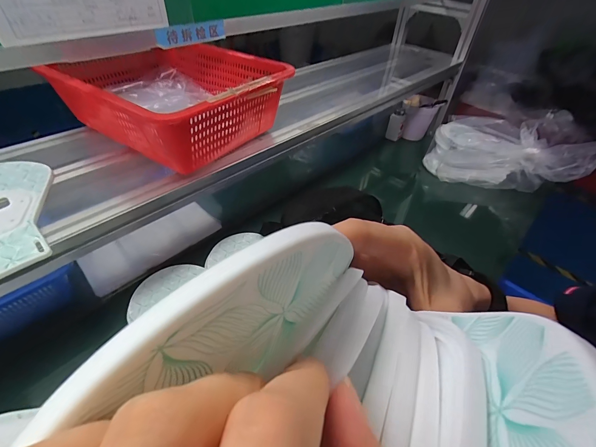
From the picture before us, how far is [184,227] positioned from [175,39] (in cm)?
46.7

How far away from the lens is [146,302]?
2.137 feet

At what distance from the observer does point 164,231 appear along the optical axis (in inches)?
31.62

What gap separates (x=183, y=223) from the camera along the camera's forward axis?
83.1cm

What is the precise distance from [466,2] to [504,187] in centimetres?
68.0

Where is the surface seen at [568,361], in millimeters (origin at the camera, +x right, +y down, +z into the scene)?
(62, 32, 69)

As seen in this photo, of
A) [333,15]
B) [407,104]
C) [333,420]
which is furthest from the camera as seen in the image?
[407,104]

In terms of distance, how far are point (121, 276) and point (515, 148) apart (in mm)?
1232

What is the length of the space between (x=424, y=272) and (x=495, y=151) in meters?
1.100

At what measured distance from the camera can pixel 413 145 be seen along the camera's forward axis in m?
1.302

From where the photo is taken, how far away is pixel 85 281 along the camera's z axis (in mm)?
670

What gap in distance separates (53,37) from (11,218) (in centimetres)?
23.6

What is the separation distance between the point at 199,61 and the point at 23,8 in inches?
12.95

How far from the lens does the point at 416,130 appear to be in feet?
4.129

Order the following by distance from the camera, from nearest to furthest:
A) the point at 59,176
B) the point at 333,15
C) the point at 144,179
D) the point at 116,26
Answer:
the point at 116,26, the point at 59,176, the point at 144,179, the point at 333,15

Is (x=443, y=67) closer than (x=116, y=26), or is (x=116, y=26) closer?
(x=116, y=26)

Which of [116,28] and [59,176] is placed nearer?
[116,28]

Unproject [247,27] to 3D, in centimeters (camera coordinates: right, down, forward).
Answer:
(-9.4, -37.0, 57.0)

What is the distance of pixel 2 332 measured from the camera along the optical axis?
1.859 ft

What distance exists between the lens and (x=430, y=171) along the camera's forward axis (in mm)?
1081

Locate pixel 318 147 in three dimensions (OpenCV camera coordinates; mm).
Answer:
(73, -272, 1078)

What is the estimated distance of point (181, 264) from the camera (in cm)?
72.0

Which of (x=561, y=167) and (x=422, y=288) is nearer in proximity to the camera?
(x=422, y=288)
